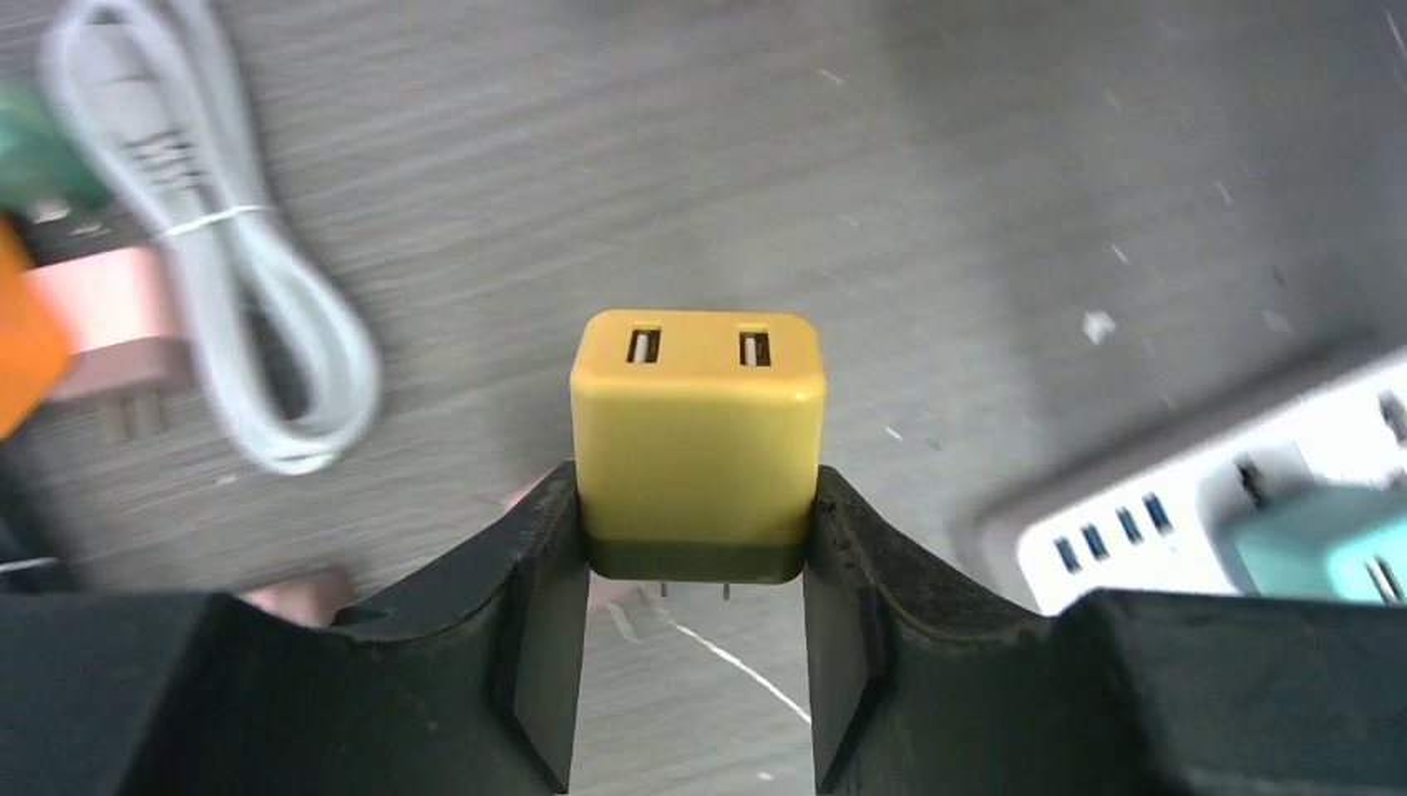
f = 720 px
Is the yellow plug at pixel (x=696, y=382) over 2 centimeters wide? (Y/N) -> Y
quick one: in the image, would the white power strip go down or up to get to the yellow plug at pixel (x=696, y=382)? -> up
Which way, left or right, should the yellow plug at pixel (x=696, y=382) be dragged across the image to reach the white power strip? -> right
Which is it in the photo: is the teal plug at pixel (x=50, y=189) up or down from the white power strip? -> up
